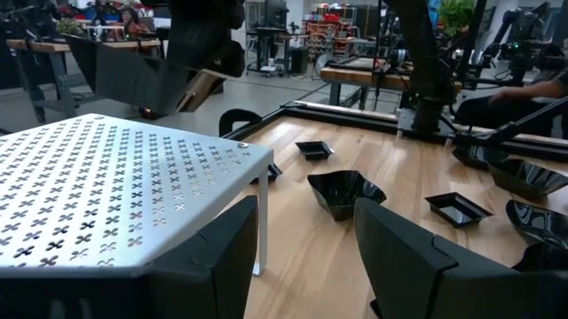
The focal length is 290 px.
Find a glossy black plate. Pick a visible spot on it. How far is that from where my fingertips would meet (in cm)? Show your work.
Where the fingertips would meet: pixel (312, 212), depth ≈ 11.0 cm
Glossy black plate: pixel (316, 151), depth ≈ 54.0 cm
Ahead = object depth − fingertip depth = 54.0 − 11.0 = 43.0 cm
Right of the fingertips ≈ 4.7 cm
Down from the fingertips ≈ -4.0 cm
Straight-line distance = √(ahead² + right² + down²) = √(43.0² + 4.7² + (-4.0)²) = 43.4 cm
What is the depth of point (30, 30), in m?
2.679
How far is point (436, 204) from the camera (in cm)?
39.3
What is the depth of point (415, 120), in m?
0.673
